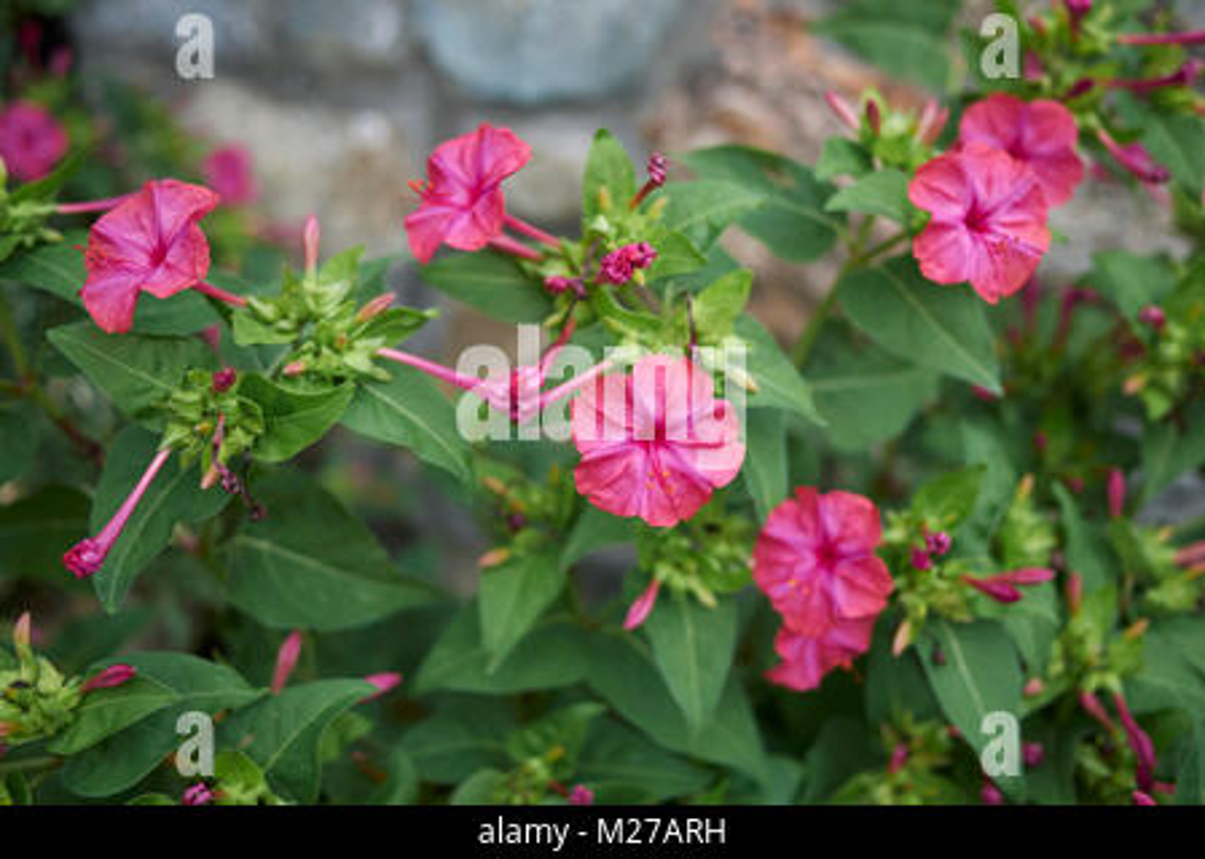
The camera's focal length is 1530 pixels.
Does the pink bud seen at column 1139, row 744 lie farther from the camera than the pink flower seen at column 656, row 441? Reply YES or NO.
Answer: YES.
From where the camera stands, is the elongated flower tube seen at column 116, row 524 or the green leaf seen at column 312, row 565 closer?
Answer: The elongated flower tube.
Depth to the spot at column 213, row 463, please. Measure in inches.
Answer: 11.0 in.
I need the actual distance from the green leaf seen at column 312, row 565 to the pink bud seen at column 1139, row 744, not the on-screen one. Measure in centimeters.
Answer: 17.7 cm.
